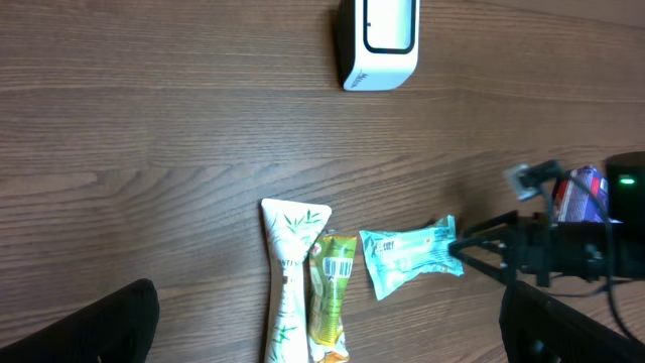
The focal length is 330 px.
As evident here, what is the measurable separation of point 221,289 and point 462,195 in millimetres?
357

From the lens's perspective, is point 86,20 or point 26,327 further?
point 86,20

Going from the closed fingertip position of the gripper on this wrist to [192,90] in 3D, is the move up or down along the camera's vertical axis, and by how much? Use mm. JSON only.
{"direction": "up", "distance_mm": 138}

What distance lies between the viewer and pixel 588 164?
1.966 feet

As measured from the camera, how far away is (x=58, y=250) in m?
0.308

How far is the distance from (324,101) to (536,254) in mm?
299

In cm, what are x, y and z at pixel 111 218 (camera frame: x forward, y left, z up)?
(32.7, 21.4, -3.6)

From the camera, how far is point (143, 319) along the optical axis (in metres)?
0.088

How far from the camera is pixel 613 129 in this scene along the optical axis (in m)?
0.640

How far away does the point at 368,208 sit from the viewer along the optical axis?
16.89 inches

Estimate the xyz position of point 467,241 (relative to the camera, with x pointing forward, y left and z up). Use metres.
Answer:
(0.381, -0.167, -0.069)

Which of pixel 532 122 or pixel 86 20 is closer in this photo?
pixel 86 20

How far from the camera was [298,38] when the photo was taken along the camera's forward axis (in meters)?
0.424

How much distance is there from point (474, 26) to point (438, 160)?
0.816ft

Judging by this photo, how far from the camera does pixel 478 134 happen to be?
0.512m

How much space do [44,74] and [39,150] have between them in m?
0.078

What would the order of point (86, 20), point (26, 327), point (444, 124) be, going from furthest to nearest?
1. point (444, 124)
2. point (86, 20)
3. point (26, 327)

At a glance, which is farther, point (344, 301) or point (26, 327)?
point (344, 301)

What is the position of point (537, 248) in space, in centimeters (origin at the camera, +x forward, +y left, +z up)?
(33.9, -22.3, -6.9)

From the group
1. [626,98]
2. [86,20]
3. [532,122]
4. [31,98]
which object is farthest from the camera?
[626,98]

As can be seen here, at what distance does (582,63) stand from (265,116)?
0.639 m

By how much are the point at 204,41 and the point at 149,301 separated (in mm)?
363

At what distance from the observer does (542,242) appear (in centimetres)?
33.7

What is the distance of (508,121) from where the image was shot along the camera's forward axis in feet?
1.773

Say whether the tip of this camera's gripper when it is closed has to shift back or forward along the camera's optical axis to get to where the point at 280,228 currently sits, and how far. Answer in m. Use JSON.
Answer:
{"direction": "forward", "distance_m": 0.262}

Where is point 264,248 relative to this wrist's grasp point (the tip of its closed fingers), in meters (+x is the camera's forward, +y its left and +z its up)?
(0.281, 0.067, -0.042)

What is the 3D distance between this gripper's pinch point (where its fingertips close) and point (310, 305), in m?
0.280
